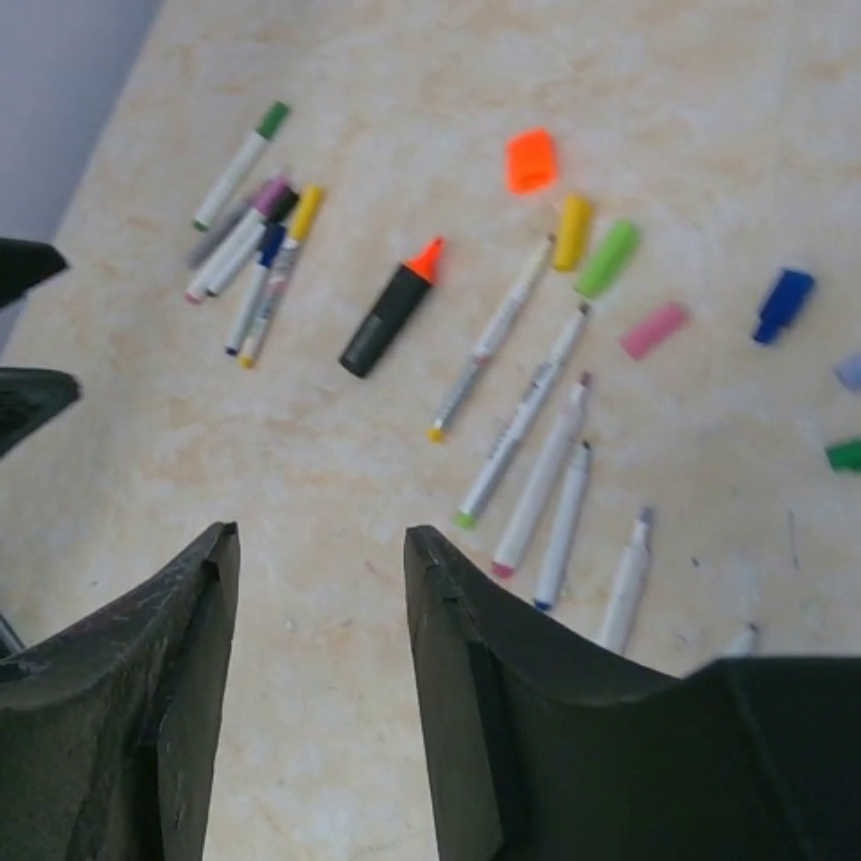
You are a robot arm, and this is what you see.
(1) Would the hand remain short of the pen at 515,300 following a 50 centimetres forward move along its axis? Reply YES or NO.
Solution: NO.
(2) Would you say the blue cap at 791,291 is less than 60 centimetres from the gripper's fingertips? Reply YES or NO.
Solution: YES.
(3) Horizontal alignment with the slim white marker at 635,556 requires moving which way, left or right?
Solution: right
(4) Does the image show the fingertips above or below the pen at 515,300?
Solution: Below.
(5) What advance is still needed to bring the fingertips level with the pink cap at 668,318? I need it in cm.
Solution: 18.1
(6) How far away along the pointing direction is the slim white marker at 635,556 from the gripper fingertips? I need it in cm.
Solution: 8.2
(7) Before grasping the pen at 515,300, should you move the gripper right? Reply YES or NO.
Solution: YES.
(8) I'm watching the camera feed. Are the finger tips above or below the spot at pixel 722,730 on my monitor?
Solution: Above.
